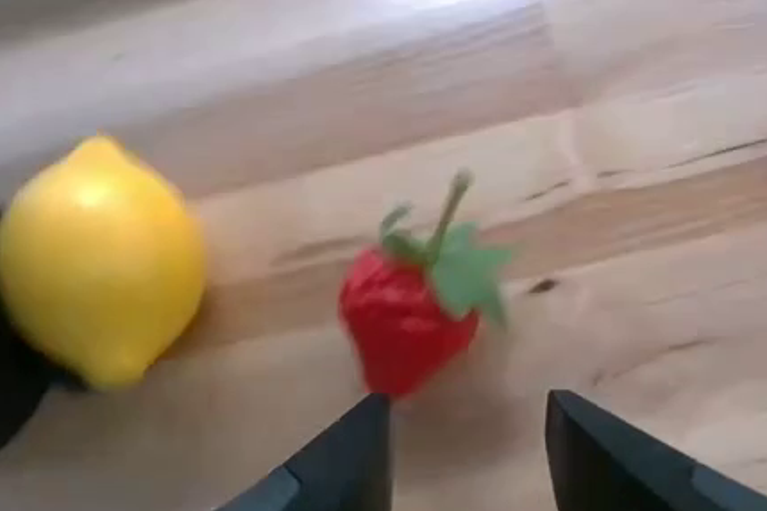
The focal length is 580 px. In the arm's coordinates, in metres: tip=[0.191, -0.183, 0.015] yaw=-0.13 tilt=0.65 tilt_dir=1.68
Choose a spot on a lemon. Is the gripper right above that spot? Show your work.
Lemon: at (99, 258)
Where the gripper would land: (490, 427)
Error right in the picture: about -0.082 m
Error up in the picture: about 0.034 m
Picture right, in the arm's axes = (cos(yaw), sin(yaw)) = (cos(-0.13), sin(-0.13)) = (0.992, -0.130)
Picture up, in the arm's axes = (-sin(yaw), cos(yaw)) = (0.130, 0.992)
Move = error right * picture right + error up * picture up = -0.082 * (0.992, -0.130) + 0.034 * (0.130, 0.992) = (-0.077, 0.044) m
Target = tip + move = (0.191, -0.183) + (-0.077, 0.044) = (0.114, -0.139) m
Length of the move = sqrt((-0.077)^2 + 0.044^2) = 0.089 m
Lined up (within 0.02 m)? 0.089 >= 0.02, so no
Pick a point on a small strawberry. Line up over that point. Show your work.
Small strawberry: at (410, 315)
Where the gripper would land: (490, 427)
Error right in the picture: about -0.015 m
Error up in the picture: about 0.022 m
Picture right, in the arm's axes = (cos(yaw), sin(yaw)) = (cos(-0.13), sin(-0.13)) = (0.992, -0.130)
Picture up, in the arm's axes = (-sin(yaw), cos(yaw)) = (0.130, 0.992)
Move = error right * picture right + error up * picture up = -0.015 * (0.992, -0.130) + 0.022 * (0.130, 0.992) = (-0.012, 0.024) m
Target = tip + move = (0.191, -0.183) + (-0.012, 0.024) = (0.179, -0.159) m
Length of the move = sqrt((-0.012)^2 + 0.024^2) = 0.027 m
Lined up before the move (within 0.02 m)? 0.027 >= 0.02, so no
